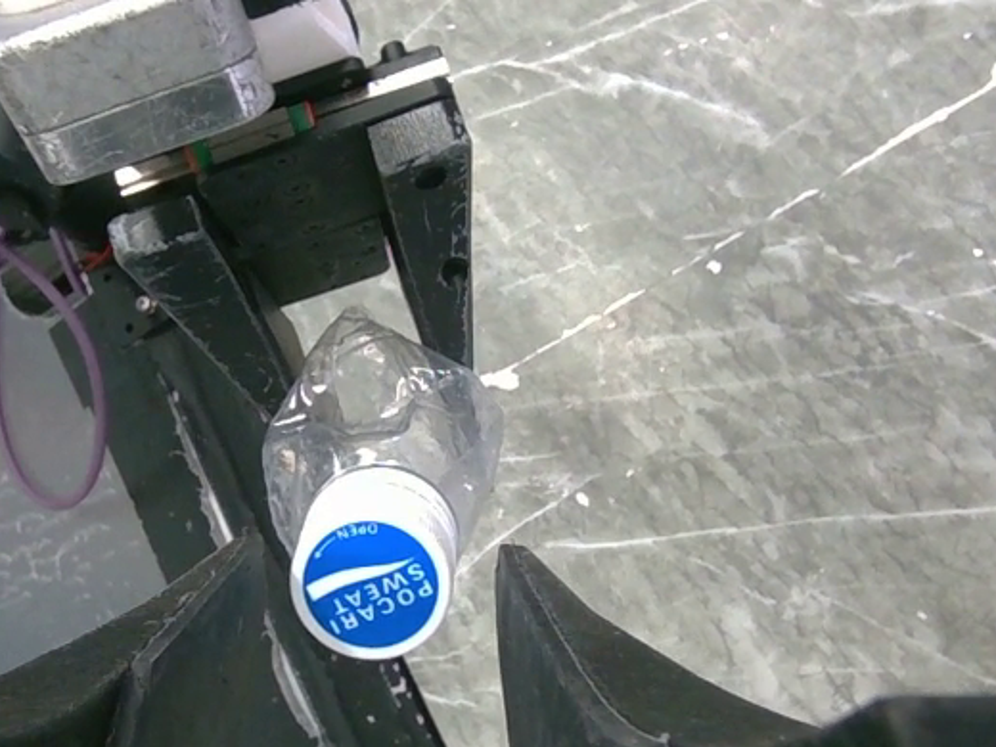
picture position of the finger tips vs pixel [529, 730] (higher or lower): higher
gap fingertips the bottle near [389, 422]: 5.9 centimetres
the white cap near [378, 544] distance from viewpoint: 14.5 centimetres
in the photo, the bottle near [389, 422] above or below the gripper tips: above
